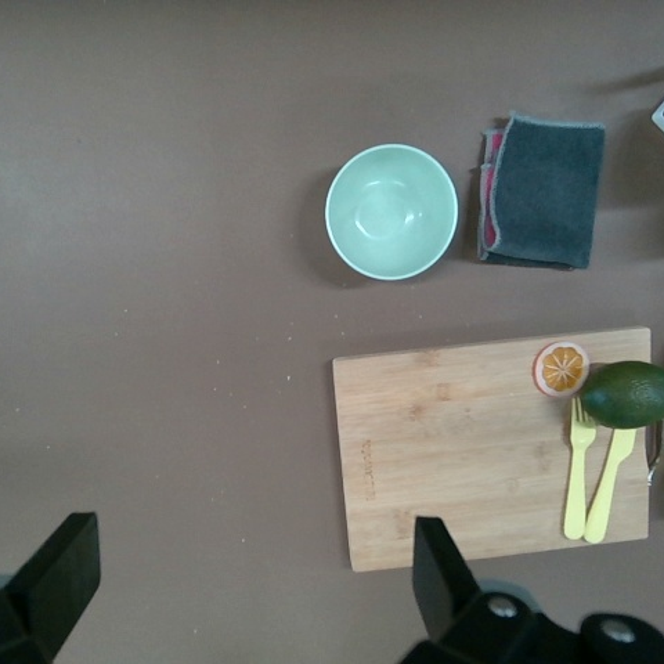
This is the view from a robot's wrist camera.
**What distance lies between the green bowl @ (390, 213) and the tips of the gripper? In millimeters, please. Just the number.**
409

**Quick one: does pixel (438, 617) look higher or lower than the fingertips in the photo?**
Lower.

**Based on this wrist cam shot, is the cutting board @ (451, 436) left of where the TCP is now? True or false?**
False.

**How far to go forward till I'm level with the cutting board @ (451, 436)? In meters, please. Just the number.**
0.383

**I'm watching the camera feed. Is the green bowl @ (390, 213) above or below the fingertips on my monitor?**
Above.

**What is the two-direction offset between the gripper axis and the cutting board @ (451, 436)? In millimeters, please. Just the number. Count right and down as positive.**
[176, 91]

